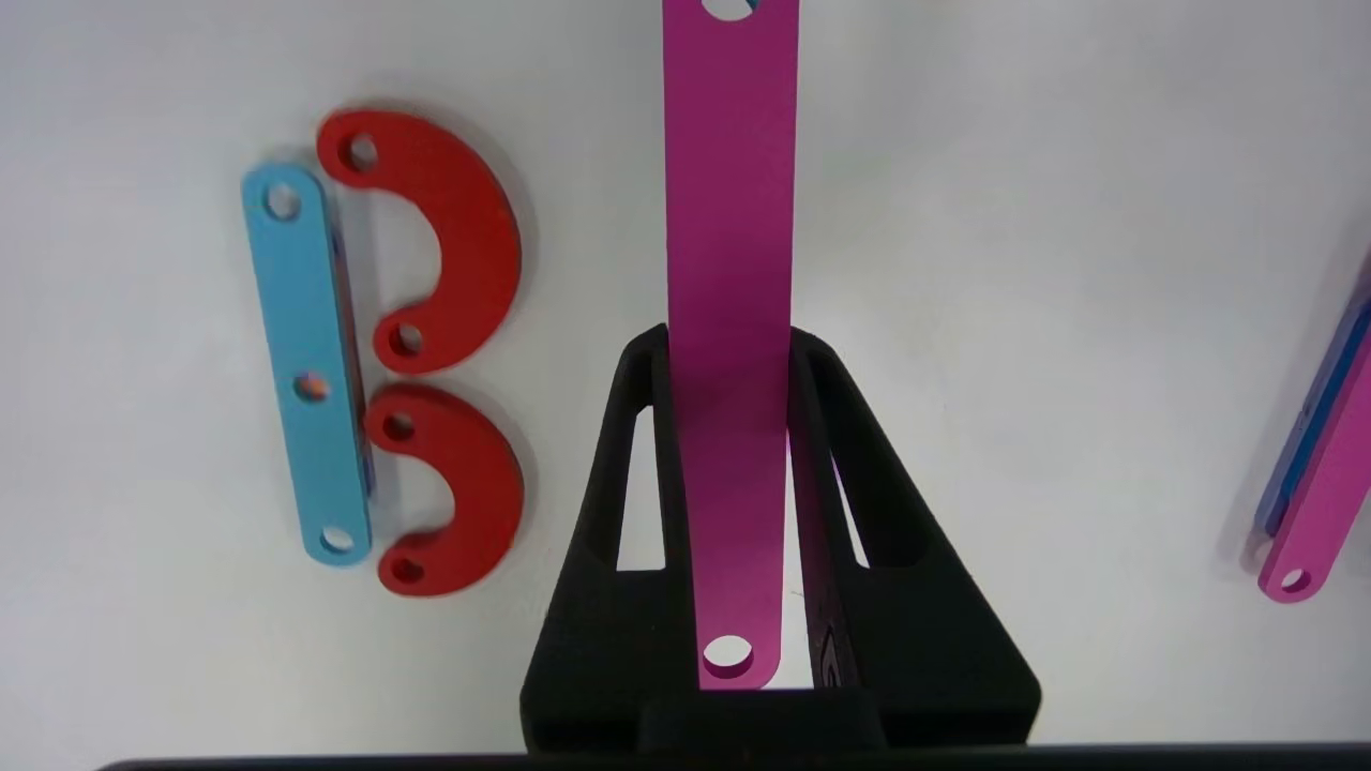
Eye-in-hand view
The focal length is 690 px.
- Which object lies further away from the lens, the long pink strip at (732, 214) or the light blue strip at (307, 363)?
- The light blue strip
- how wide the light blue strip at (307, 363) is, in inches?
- 1 inch
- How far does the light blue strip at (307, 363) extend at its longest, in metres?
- 0.12 metres
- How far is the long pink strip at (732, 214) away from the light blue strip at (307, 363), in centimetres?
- 14 centimetres
